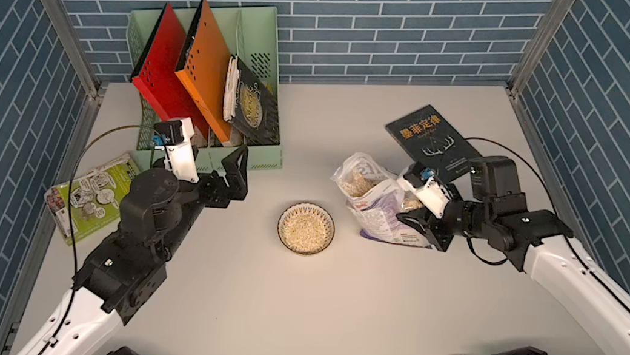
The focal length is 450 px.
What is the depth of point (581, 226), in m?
1.022
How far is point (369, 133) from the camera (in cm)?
114.0
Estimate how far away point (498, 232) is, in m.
0.604
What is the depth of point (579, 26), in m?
1.022
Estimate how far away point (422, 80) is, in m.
1.274
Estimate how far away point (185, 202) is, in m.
0.604
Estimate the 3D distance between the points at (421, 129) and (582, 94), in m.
0.356
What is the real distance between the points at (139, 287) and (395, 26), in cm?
86.6
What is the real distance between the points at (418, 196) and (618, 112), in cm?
50.7
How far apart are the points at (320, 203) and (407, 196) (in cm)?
24.9
